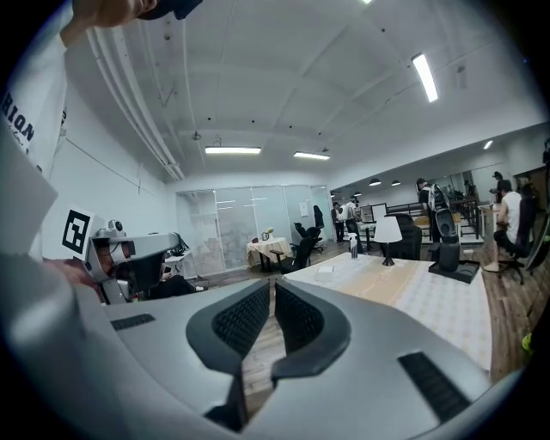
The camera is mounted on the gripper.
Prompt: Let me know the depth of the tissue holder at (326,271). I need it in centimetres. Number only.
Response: 83.4

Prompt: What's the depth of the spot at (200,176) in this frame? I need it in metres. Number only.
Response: 3.478

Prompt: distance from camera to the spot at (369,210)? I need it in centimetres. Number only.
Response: 310.2

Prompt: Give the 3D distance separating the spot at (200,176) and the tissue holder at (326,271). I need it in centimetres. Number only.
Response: 395.8

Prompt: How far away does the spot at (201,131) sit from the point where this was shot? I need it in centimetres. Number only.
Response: 261.0

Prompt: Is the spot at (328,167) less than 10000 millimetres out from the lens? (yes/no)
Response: yes

